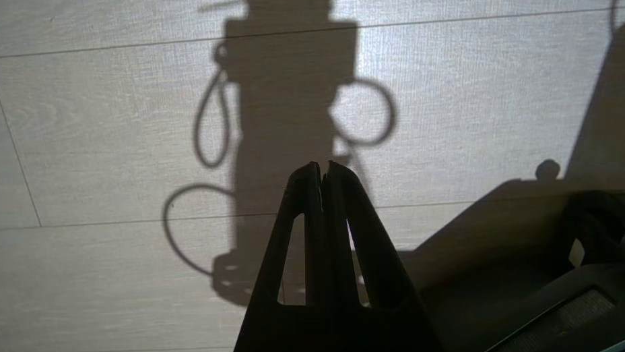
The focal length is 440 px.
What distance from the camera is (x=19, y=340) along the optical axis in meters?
0.573

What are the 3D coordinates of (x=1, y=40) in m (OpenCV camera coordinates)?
(-0.314, -0.137, 0.427)

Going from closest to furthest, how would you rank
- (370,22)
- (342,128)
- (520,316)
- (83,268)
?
(520,316)
(370,22)
(342,128)
(83,268)

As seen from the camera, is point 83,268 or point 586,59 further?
point 83,268

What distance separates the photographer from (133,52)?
436mm

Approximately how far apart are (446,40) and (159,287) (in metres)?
0.435

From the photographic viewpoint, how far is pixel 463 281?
0.522 m

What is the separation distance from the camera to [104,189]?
0.489 metres

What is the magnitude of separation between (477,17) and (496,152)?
5.58 inches

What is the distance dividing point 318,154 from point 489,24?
20.9cm

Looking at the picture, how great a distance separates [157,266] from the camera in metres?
0.529

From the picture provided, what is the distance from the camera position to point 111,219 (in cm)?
50.3

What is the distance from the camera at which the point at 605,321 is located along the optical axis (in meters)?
0.298

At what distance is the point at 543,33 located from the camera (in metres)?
0.448

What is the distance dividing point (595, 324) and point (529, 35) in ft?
0.914

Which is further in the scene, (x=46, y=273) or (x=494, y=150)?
(x=46, y=273)

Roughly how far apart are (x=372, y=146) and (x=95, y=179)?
312 mm

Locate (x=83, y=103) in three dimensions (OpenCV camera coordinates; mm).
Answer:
(-243, -77, 453)

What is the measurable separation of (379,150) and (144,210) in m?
0.277

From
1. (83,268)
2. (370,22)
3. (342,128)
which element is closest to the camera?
(370,22)

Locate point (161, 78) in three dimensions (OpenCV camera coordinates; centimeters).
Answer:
(-15.6, -10.0, 44.7)

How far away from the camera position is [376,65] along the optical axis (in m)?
0.453

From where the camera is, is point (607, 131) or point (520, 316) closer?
point (520, 316)
